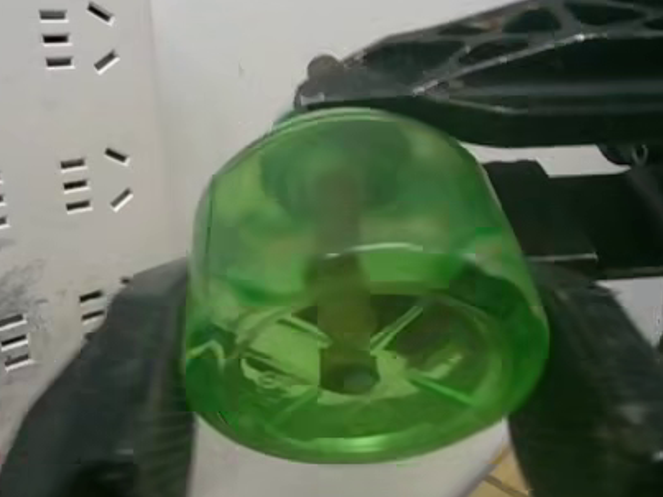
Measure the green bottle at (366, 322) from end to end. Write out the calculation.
Real size: about 4.3 cm
Edge pixels: (366, 111), (366, 461)
Size in pixels = 461 - 111 = 350 px
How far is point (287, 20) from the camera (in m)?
0.295
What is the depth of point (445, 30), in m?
0.099
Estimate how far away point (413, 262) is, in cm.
6.6
